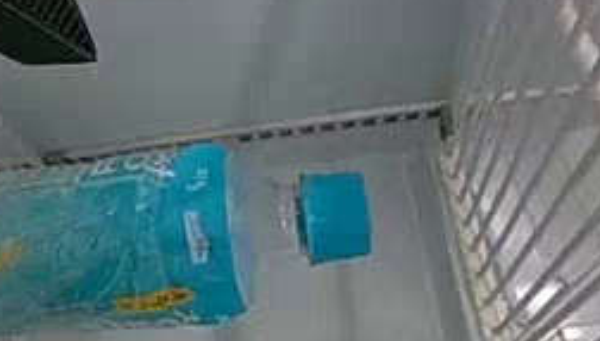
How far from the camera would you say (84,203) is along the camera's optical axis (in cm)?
15.8

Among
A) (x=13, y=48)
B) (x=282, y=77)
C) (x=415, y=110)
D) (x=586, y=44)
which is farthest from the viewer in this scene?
(x=415, y=110)

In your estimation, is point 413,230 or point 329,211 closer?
point 329,211

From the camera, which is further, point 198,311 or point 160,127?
point 160,127

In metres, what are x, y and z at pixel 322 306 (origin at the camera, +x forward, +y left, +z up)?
(0.327, -0.014, -0.087)

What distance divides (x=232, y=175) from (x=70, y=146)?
22.5 centimetres

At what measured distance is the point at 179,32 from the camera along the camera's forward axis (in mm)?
278

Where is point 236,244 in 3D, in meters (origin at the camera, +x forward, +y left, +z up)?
(0.160, 0.020, -0.023)

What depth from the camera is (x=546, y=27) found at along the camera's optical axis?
19.3 cm

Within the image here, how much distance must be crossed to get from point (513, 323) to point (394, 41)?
0.165 m

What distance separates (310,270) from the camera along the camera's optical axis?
1.108 feet

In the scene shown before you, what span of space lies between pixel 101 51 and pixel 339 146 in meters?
0.164

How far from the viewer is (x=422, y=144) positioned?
36.4 centimetres

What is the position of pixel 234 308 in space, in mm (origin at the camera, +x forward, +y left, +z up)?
(166, 21, -45)

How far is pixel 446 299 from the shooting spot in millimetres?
322

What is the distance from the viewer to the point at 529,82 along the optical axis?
0.214 m

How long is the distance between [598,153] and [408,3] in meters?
0.148

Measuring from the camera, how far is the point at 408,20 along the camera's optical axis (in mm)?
286

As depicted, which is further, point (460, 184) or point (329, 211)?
point (460, 184)

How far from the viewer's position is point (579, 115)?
0.172 m

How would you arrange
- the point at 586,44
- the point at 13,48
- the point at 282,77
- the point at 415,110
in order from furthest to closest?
the point at 415,110, the point at 282,77, the point at 586,44, the point at 13,48

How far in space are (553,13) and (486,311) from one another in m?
0.173

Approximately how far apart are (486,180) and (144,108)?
206mm
